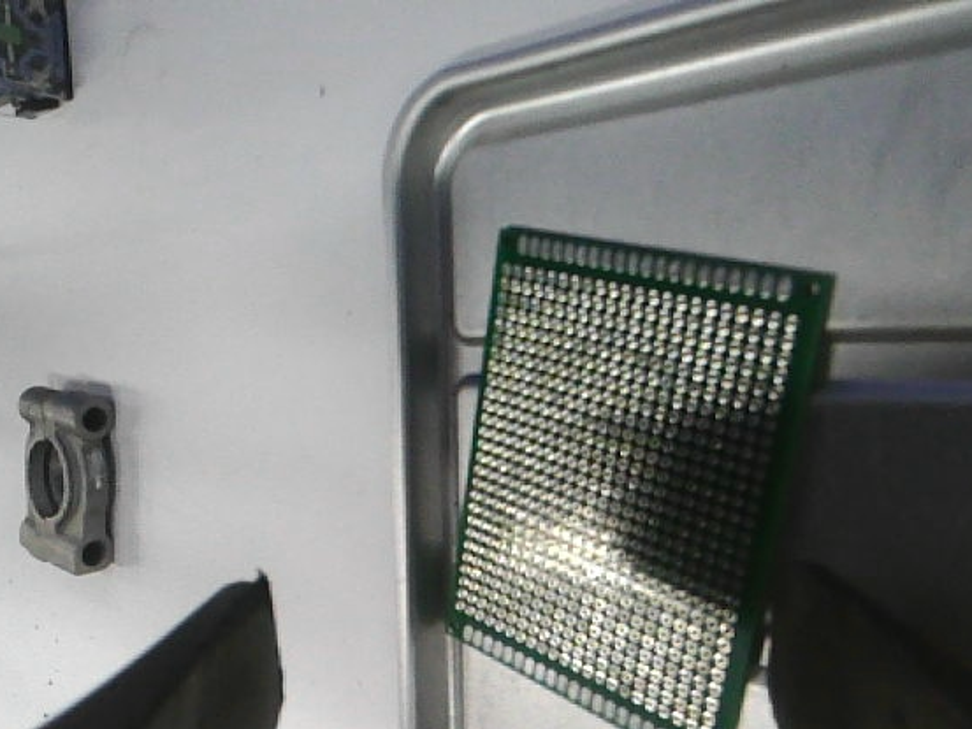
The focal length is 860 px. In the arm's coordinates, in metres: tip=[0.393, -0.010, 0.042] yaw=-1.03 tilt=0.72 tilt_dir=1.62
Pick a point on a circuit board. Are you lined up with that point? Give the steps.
Circuit board: pixel (649, 373)
Spot straight below the gripper: (652, 585)
Offset right in the image ≈ 0.001 m
Offset up in the image ≈ 0.034 m
Image right, in the arm's axes = (cos(yaw), sin(yaw)) = (cos(-1.03), sin(-1.03)) = (0.515, -0.857)
Image up, in the arm's axes = (-sin(yaw), cos(yaw)) = (0.857, 0.515)
Move = offset right × image right + offset up × image up = 0.001 × (0.515, -0.857) + 0.034 × (0.857, 0.515) = (0.030, 0.017) m
Target = tip + move = (0.393, -0.010) + (0.030, 0.017) = (0.423, 0.007) m
Distance to move = √(0.030² + 0.017²) = 0.034 m
Lined up (within 0.02 m)? 0.034 ≥ 0.02, so no
